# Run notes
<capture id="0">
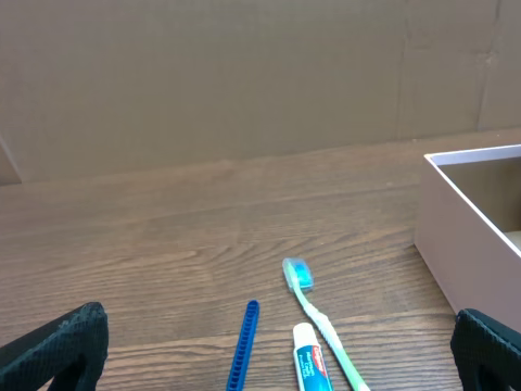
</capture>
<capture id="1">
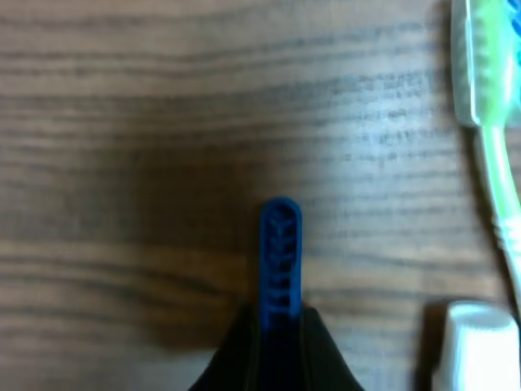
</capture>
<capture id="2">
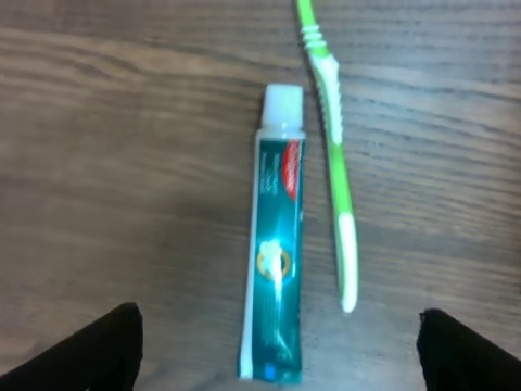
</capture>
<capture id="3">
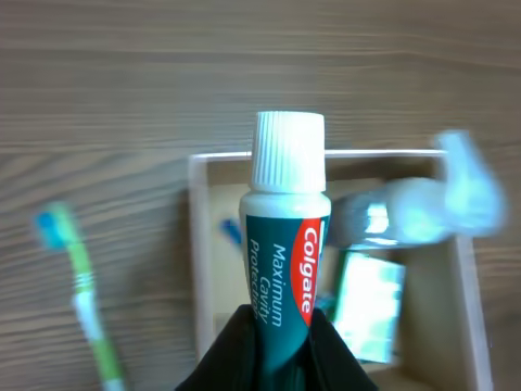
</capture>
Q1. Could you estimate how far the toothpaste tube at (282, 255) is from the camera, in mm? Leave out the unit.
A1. 74

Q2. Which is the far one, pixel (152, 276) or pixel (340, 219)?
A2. pixel (152, 276)

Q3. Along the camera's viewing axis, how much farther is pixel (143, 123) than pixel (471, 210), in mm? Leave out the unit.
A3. 137

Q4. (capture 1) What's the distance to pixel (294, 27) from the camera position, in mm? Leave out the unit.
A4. 92

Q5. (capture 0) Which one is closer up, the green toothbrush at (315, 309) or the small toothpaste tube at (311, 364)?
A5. small toothpaste tube

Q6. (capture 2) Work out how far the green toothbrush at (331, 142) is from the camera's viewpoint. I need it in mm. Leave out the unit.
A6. 156

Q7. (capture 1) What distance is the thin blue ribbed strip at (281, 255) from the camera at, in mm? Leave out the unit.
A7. 90

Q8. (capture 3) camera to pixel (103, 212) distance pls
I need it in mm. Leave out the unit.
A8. 292

